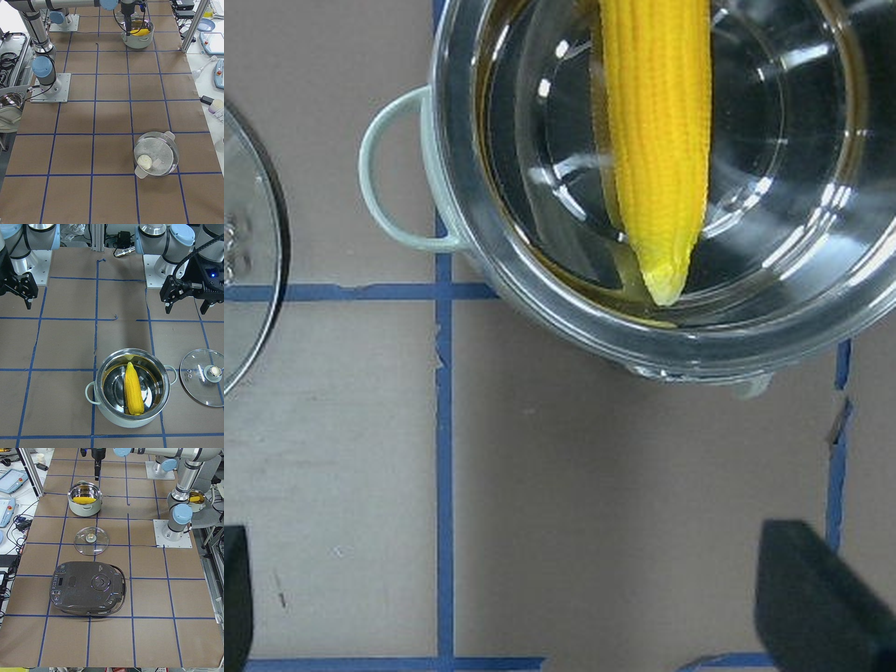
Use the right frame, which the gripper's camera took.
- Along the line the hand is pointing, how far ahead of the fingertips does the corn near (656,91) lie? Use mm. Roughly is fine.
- Close to 267 mm.
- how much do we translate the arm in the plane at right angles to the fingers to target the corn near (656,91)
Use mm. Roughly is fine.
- I'd say 84 mm to the right and 104 mm up.
